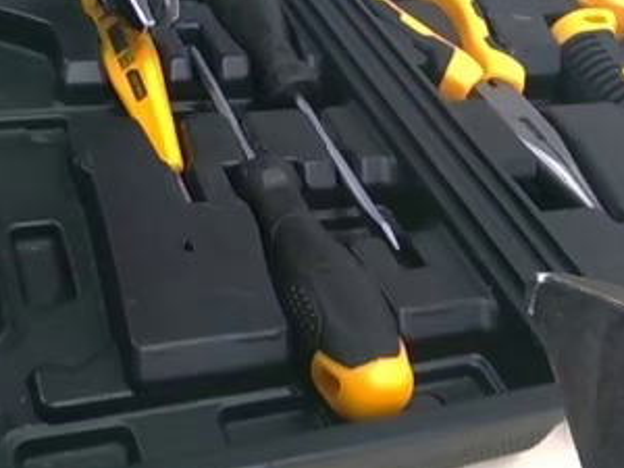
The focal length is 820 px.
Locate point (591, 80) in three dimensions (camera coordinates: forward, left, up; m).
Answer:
(0.329, -0.106, 0.059)

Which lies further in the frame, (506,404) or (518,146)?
(518,146)

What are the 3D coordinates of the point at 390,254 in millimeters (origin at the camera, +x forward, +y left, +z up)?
(232, -21, -6)

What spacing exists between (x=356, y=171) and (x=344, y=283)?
0.065 m

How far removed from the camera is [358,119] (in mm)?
276

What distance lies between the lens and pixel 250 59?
29.2cm

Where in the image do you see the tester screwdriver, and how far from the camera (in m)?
(136, 102), 0.259 m

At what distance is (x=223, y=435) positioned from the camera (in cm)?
18.8

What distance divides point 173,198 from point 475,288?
0.086 meters

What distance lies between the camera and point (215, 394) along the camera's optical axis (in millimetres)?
196

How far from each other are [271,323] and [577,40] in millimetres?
207

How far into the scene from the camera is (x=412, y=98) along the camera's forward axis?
28.1 cm

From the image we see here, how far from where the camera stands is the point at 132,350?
7.39 inches

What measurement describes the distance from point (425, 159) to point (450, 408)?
0.094 m

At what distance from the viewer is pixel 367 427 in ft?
0.596

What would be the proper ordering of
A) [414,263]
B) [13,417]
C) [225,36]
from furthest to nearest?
[225,36]
[414,263]
[13,417]

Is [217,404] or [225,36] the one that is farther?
[225,36]

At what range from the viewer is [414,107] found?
0.278 meters
